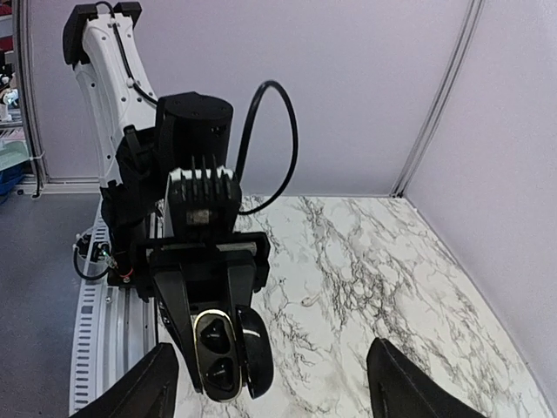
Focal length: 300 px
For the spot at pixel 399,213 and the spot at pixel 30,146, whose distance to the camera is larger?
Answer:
The spot at pixel 399,213.
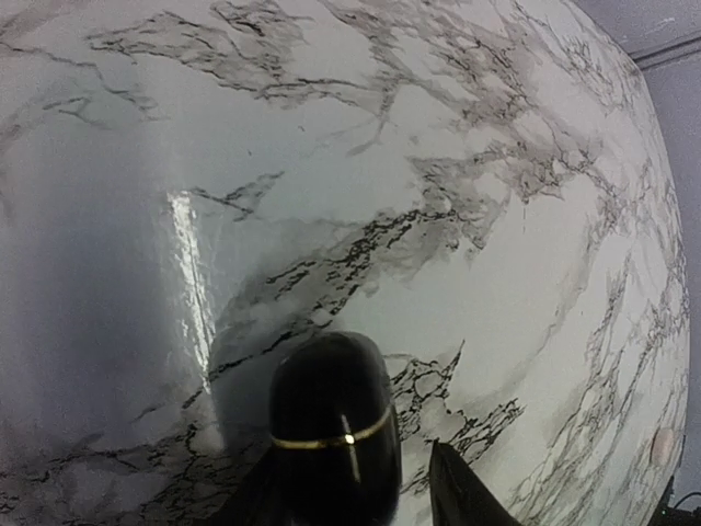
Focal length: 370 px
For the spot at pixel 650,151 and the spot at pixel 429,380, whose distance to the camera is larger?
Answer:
The spot at pixel 650,151.
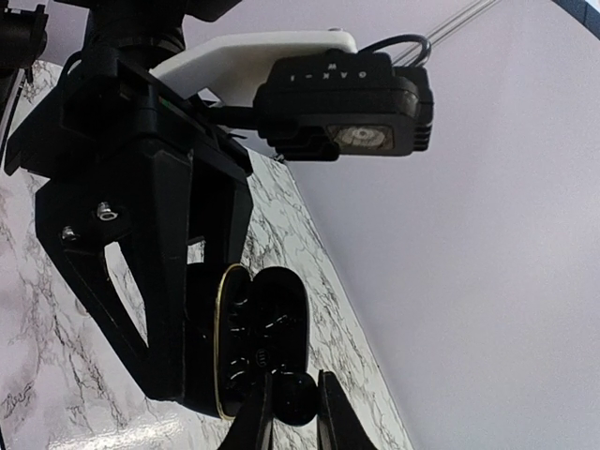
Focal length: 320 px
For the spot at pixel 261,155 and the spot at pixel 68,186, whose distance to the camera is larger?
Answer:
The spot at pixel 261,155.
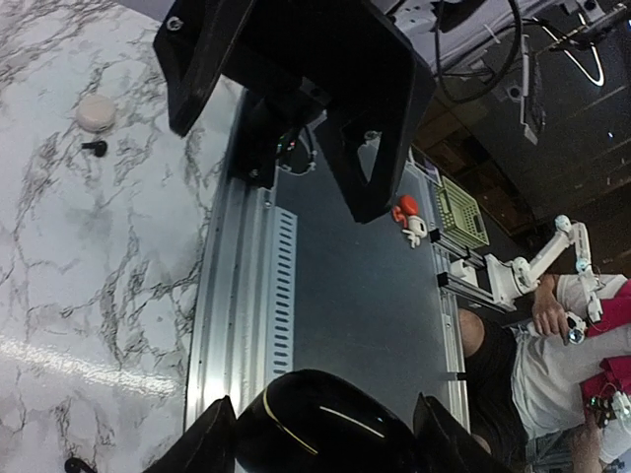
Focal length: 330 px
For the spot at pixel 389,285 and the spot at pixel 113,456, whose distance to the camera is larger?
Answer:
The spot at pixel 389,285.
